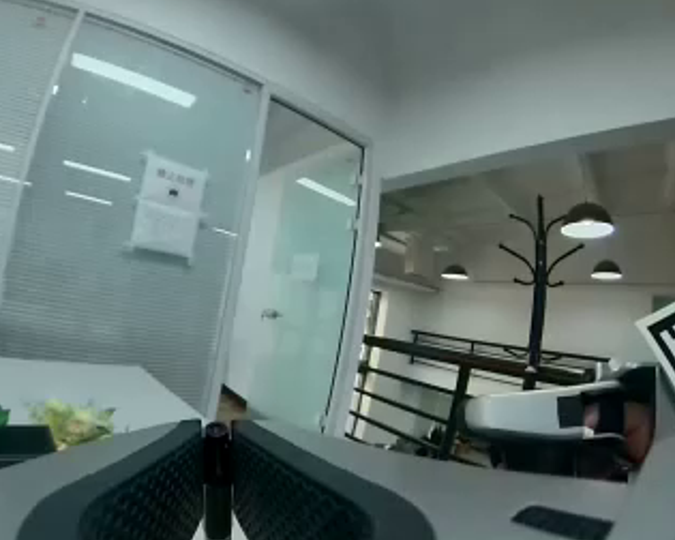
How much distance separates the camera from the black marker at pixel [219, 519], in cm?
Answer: 9.3 cm.
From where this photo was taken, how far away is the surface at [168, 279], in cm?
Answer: 137.6 cm.
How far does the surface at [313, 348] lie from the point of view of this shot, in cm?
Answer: 233.1 cm.
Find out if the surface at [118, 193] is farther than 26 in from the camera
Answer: Yep.
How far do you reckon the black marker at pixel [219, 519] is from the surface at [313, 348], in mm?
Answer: 2290 mm.
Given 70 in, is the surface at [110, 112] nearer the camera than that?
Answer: Yep.
